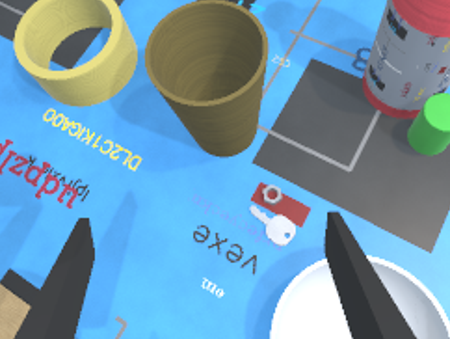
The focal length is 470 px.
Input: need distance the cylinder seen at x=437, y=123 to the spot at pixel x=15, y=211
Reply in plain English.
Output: The Euclidean distance from the cylinder seen at x=437, y=123 to the spot at pixel x=15, y=211 measures 32.2 cm.
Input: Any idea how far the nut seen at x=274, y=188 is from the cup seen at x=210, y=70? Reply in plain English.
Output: The 3D distance between the nut seen at x=274, y=188 and the cup seen at x=210, y=70 comes to 10.1 cm.
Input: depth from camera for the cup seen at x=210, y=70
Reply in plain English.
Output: The camera depth at the cup seen at x=210, y=70 is 35.0 cm.
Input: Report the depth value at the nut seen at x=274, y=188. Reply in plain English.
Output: In this image, the depth of the nut seen at x=274, y=188 is roughly 35.8 cm.
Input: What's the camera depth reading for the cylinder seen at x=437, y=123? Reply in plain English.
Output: In camera coordinates, the cylinder seen at x=437, y=123 has a depth of 32.0 cm.
